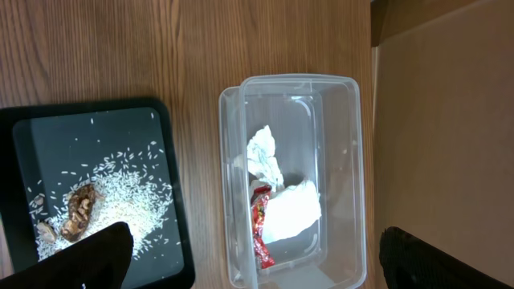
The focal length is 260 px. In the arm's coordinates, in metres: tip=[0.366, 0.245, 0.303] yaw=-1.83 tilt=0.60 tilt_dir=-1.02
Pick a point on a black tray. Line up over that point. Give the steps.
Black tray: pixel (26, 171)
Spot straight below the gripper: (165, 161)
Gap right in the picture: about -0.158 m
Gap up in the picture: about -0.008 m
Picture right, in the arm's axes = (cos(yaw), sin(yaw)) = (cos(-1.83), sin(-1.83)) = (-0.256, -0.967)
Picture up, in the arm's axes = (-sin(yaw), cos(yaw)) = (0.967, -0.256)
Move = gap right * picture right + gap up * picture up = -0.158 * (-0.256, -0.967) + (-0.008) * (0.967, -0.256) = (0.033, 0.155) m
New position = tip + move = (0.366, 0.245) + (0.033, 0.155) = (0.399, 0.400) m
Length of the move = sqrt(0.033^2 + 0.155^2) = 0.158 m
Lined up before moving (within 0.02 m)? 0.158 >= 0.02, so no
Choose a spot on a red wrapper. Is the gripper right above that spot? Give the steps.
Red wrapper: pixel (263, 191)
Spot straight below the gripper: (165, 161)
Gap right in the picture: about 0.129 m
Gap up in the picture: about -0.042 m
Picture right, in the arm's axes = (cos(yaw), sin(yaw)) = (cos(-1.83), sin(-1.83)) = (-0.256, -0.967)
Picture up, in the arm's axes = (-sin(yaw), cos(yaw)) = (0.967, -0.256)
Move = gap right * picture right + gap up * picture up = 0.129 * (-0.256, -0.967) + (-0.042) * (0.967, -0.256) = (-0.074, -0.114) m
New position = tip + move = (0.366, 0.245) + (-0.074, -0.114) = (0.292, 0.131) m
Length of the move = sqrt((-0.074)^2 + (-0.114)^2) = 0.136 m
Lined up (within 0.02 m)? 0.136 >= 0.02, so no
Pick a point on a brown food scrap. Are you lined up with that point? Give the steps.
Brown food scrap: pixel (83, 197)
Spot straight below the gripper: (165, 161)
Gap right in the picture: about -0.099 m
Gap up in the picture: about -0.042 m
Picture right, in the arm's axes = (cos(yaw), sin(yaw)) = (cos(-1.83), sin(-1.83)) = (-0.256, -0.967)
Picture up, in the arm's axes = (-sin(yaw), cos(yaw)) = (0.967, -0.256)
Move = gap right * picture right + gap up * picture up = -0.099 * (-0.256, -0.967) + (-0.042) * (0.967, -0.256) = (-0.015, 0.106) m
New position = tip + move = (0.366, 0.245) + (-0.015, 0.106) = (0.351, 0.351) m
Length of the move = sqrt((-0.015)^2 + 0.106^2) = 0.107 m
Lined up (within 0.02 m)? 0.107 >= 0.02, so no
